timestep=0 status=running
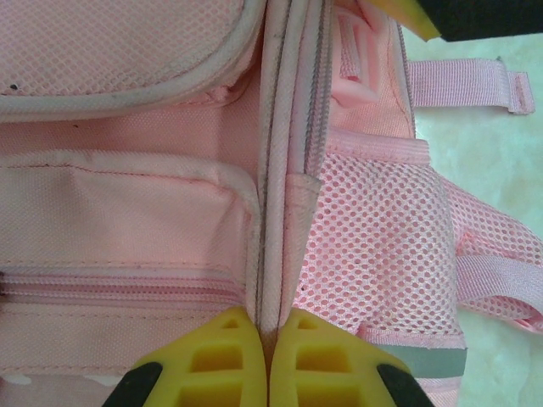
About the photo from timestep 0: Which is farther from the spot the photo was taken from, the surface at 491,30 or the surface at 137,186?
The surface at 137,186
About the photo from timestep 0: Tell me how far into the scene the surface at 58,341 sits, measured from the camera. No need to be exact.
0.11 meters
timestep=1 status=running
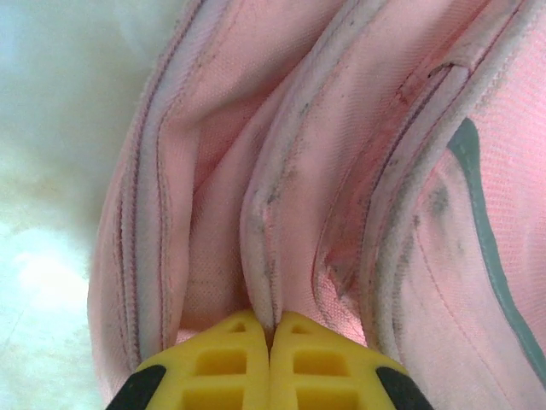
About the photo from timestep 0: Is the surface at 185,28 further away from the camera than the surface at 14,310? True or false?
False
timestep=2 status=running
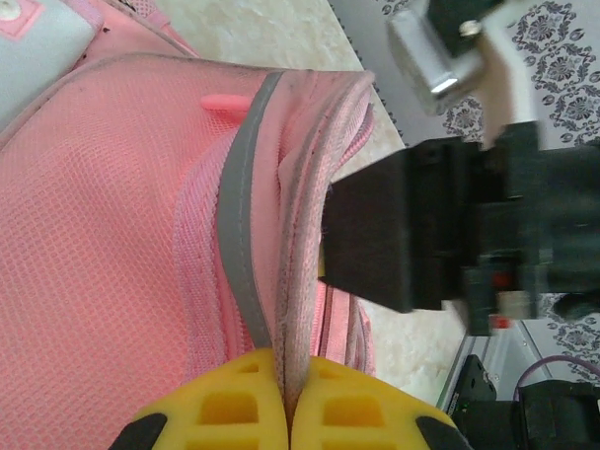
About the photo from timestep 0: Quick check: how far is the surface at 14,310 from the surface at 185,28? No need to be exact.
0.11 meters
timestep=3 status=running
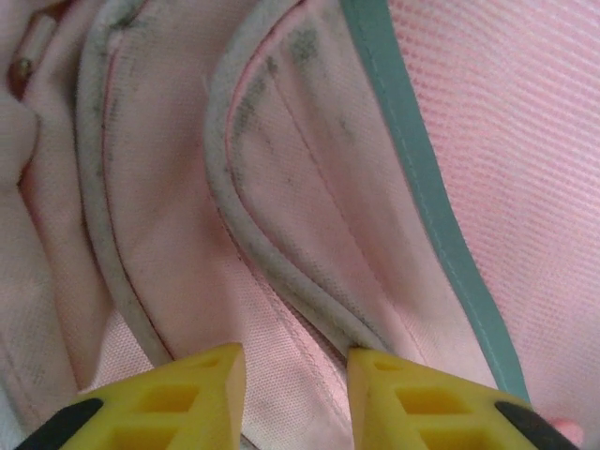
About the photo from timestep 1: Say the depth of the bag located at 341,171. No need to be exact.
0.12 meters
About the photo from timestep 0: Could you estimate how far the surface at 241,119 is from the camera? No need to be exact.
0.11 meters
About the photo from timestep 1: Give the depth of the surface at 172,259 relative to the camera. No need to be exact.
0.09 meters
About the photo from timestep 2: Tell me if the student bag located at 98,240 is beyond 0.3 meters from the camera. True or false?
False
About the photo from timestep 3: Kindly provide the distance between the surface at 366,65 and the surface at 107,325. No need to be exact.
0.09 meters
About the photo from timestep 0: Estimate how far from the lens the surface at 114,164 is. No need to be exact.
0.11 meters
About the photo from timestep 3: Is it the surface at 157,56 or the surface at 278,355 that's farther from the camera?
The surface at 278,355
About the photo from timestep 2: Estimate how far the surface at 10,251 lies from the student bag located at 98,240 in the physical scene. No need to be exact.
0.03 meters
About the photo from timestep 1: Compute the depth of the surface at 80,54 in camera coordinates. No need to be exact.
0.11 meters
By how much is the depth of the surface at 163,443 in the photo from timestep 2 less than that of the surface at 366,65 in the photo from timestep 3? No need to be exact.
0.03 meters
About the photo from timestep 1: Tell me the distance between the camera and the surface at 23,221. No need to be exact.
0.11 meters
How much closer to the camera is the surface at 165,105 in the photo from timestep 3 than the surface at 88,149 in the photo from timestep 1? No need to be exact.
0.03 meters
